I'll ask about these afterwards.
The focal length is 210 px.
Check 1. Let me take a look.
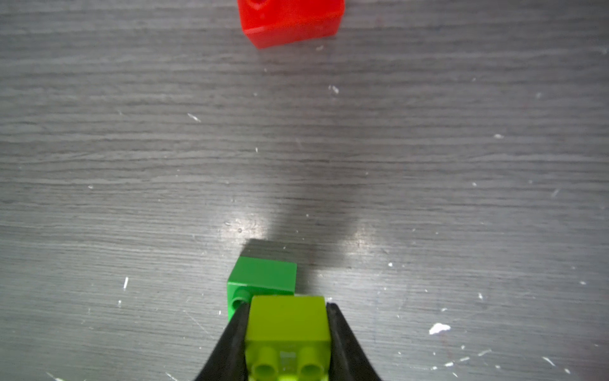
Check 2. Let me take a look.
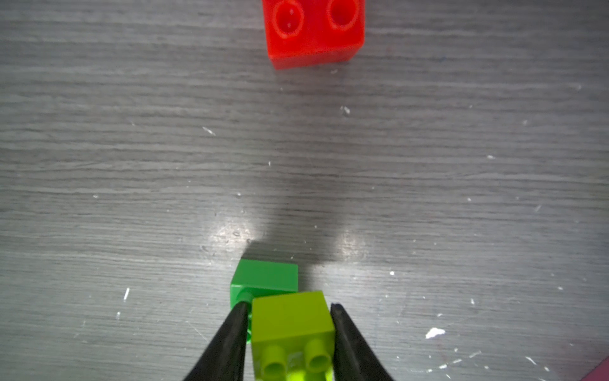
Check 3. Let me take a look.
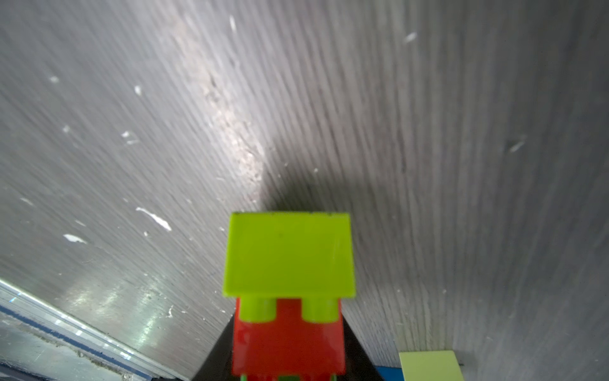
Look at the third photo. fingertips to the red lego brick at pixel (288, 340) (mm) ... 43
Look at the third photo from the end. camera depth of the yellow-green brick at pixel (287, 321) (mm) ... 79
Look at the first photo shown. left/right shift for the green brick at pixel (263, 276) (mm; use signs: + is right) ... -16
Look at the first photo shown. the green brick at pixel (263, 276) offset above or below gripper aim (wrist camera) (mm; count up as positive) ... 8
